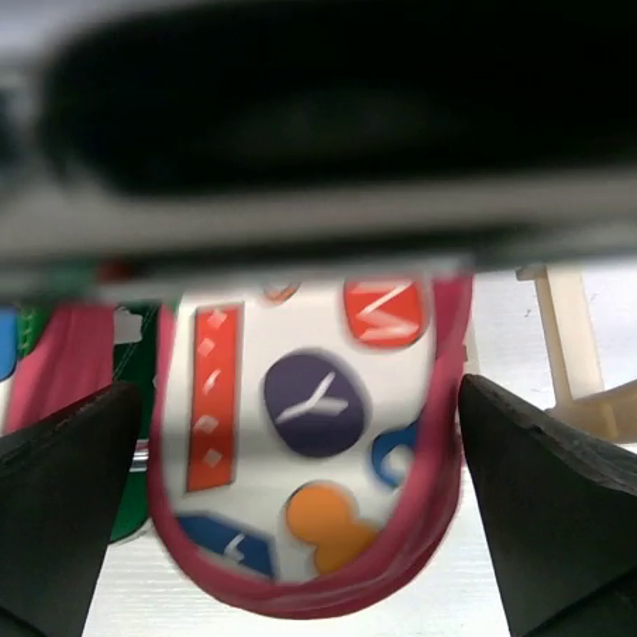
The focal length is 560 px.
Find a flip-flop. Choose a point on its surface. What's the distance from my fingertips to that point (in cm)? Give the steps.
Where the fingertips would meet: at (297, 391), depth: about 14.9 cm
Flip-flop: at (306, 446), depth: about 12.7 cm
Ahead = object depth - fingertip depth = 12.7 - 14.9 = -2.2 cm
Right of the fingertips: about 0.3 cm
Down from the fingertips: about 1.0 cm
Total distance = sqrt(ahead^2 + right^2 + down^2) = sqrt((-2.2)^2 + 0.3^2 + 1.0^2) = 2.4 cm
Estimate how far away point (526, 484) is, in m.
0.102
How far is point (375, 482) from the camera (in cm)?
12.4
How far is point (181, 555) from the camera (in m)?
0.123
